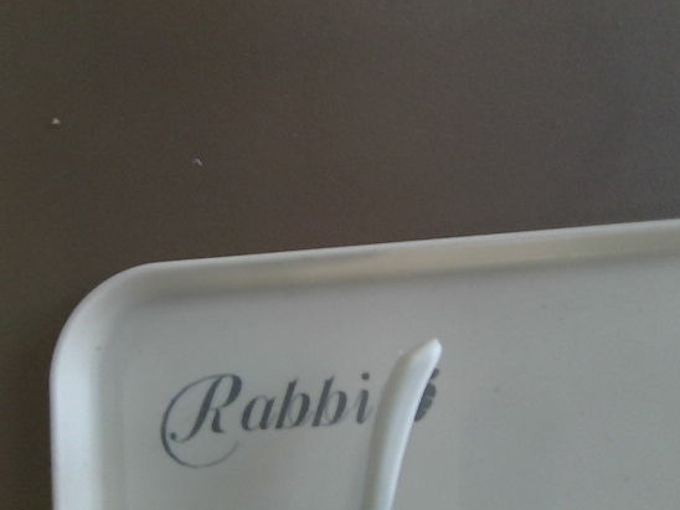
Prompt: What distance is there between the spot at x=583, y=499 and the spot at x=346, y=199? (in metres) No need to be exact.
Response: 0.12

Prompt: Could you estimate how far the spot at x=531, y=122 is from the camera? (in metres) No need to be exact.
Response: 0.19

Prompt: Give the depth of the spot at x=139, y=155 relative to the camera. (in metres) No need to be exact.
Response: 0.19

Prompt: How far does the spot at x=200, y=211 lie from the point of view of this shot? (in metres) No need to be exact.
Response: 0.19

Prompt: Find the depth of the spot at x=346, y=199. (in metres) No need to be exact.
Response: 0.19

Prompt: what is distance of the spot at x=331, y=412 to the camera
(in metres) No need to be exact.
Response: 0.18

Prompt: What's the depth to the spot at x=598, y=278? (in metres) No need to be exact.
Response: 0.18

